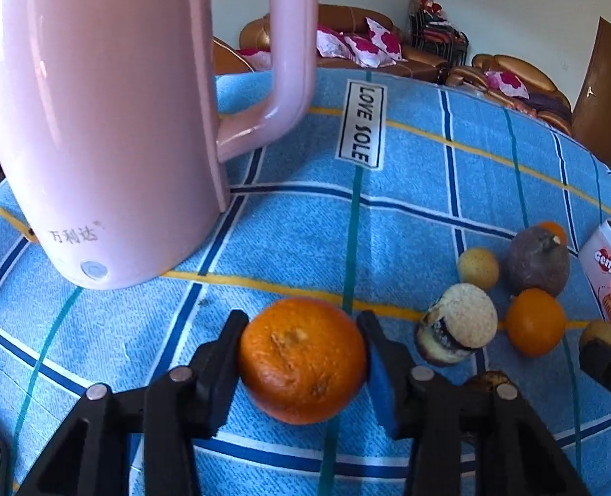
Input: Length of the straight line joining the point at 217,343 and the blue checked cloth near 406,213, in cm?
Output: 14.6 centimeters
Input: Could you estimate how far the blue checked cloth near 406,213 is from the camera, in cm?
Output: 18.7 centimeters
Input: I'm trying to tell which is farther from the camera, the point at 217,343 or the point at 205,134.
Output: the point at 205,134
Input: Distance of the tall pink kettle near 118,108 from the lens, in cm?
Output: 8.9 centimeters
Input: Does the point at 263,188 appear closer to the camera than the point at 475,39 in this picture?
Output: yes
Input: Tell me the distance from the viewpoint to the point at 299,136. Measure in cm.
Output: 21.7 centimeters
